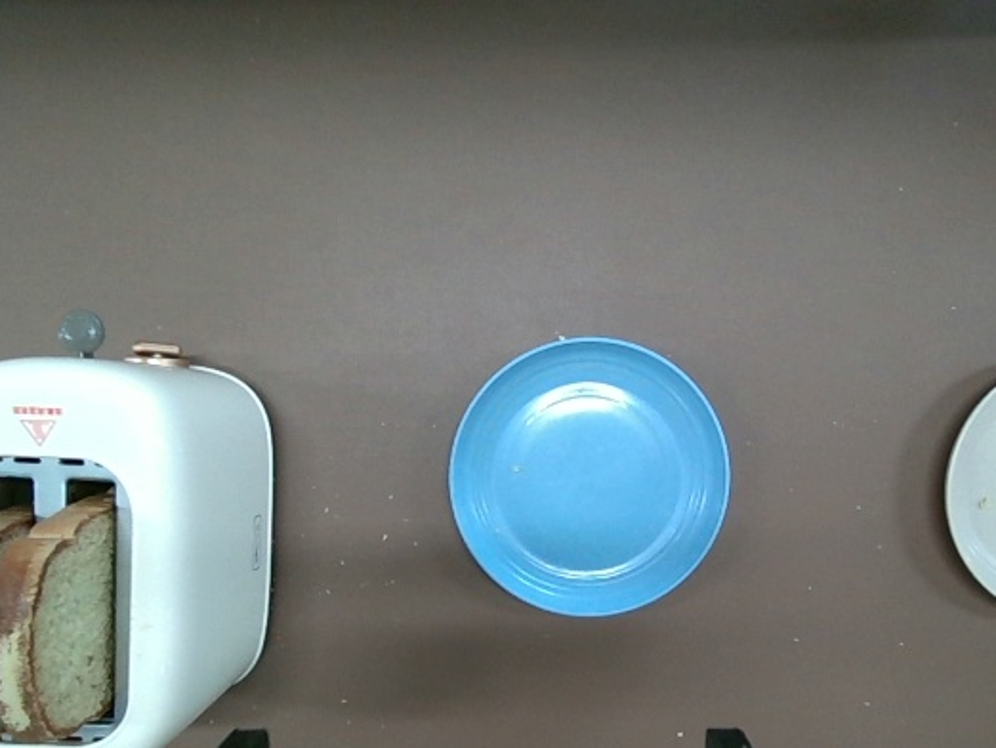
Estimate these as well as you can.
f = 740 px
distance from the blue plate near x=592, y=457 to the bread near x=54, y=590 is roughly 0.339 m
The true width of the blue plate is 0.198 m.
Looking through the camera, the blue plate is about 0.541 m away.
